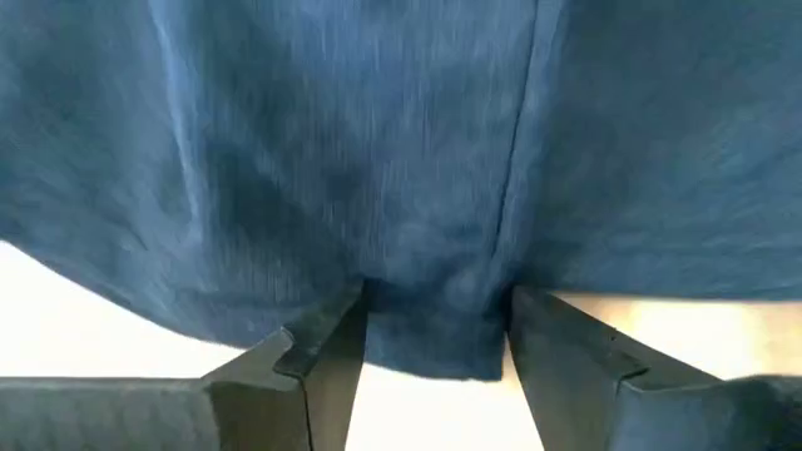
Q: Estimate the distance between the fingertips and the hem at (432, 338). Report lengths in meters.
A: That's about 0.011 meters.
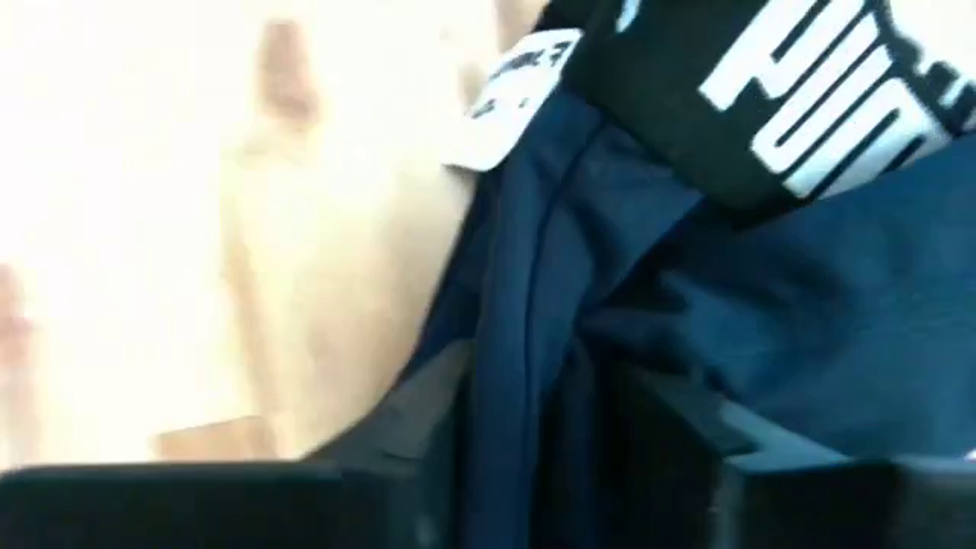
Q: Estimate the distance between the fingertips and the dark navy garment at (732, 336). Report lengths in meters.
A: That's about 0.041 meters.
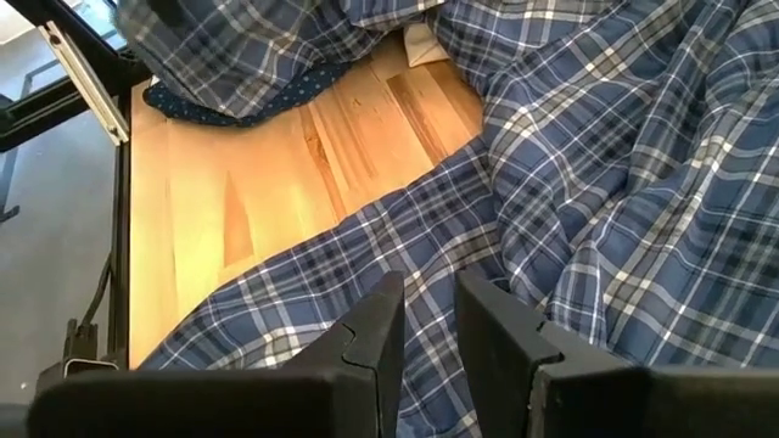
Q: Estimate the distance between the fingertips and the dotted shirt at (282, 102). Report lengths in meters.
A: That's about 0.384 meters.
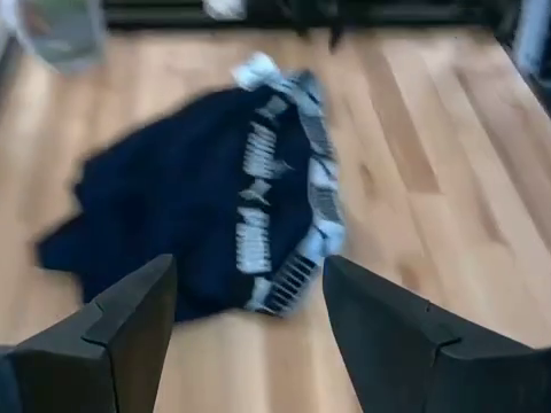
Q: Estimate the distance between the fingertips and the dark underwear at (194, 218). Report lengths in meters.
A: That's about 0.267 meters.
